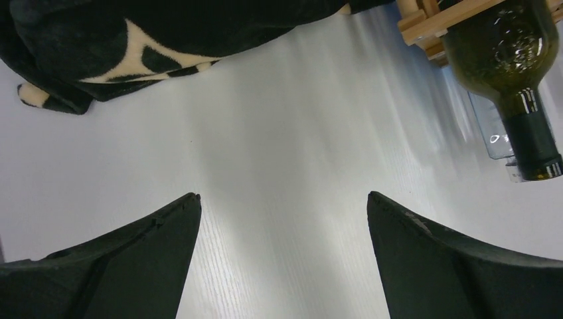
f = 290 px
Question: To put the rack at [425, 23] at the image centre by sliding the object itself, should it move right or left?
[a] left
[b] right
Answer: a

Question: Which side should I shove the bottle at [501, 44] from, left or right, so it slides out of the frame across the closer side edge?
[a] right
[b] left
Answer: b

